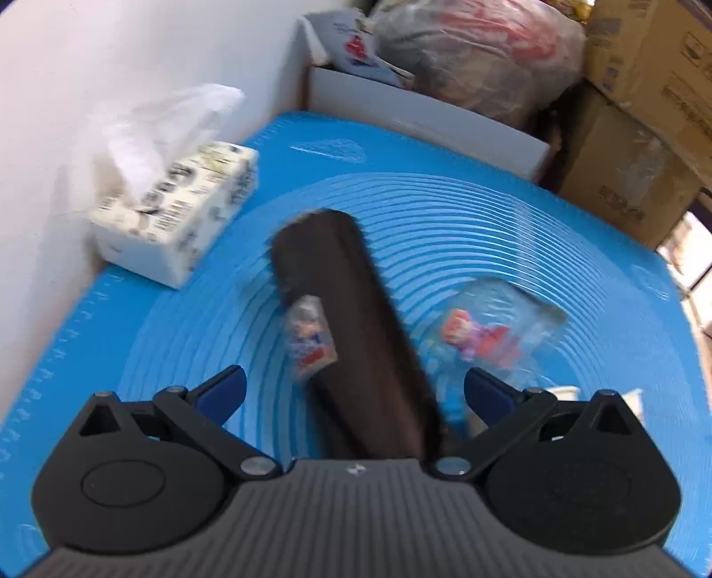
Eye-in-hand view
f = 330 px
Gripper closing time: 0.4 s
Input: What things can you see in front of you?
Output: Tissue box, dark bottle-like object, clear container, cardboard boxes, plastic bag, blue mat
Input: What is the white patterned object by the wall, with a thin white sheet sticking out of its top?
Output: It is a box of tissues.
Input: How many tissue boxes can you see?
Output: There is one tissue box.
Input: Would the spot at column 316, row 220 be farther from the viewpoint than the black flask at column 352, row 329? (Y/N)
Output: Y
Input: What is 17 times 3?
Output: 51
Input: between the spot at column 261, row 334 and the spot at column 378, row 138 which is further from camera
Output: spot at column 378, row 138
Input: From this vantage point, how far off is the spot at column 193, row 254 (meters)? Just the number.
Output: 0.22
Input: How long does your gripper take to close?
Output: 0.4 s
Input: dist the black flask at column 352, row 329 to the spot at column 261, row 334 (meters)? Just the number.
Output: 0.08
